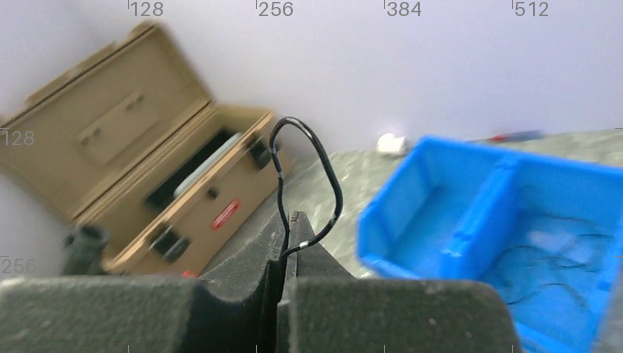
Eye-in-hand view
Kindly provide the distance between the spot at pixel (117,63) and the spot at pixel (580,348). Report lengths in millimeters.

921 mm

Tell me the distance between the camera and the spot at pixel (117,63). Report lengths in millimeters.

786 mm

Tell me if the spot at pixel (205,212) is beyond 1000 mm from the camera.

no

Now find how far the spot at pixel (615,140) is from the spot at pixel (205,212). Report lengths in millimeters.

748 mm

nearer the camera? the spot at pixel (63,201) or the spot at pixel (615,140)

the spot at pixel (615,140)

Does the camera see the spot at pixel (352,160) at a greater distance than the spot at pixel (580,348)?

yes

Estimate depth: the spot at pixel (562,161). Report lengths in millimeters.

494 mm

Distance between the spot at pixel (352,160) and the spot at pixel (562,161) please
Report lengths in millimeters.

429 mm

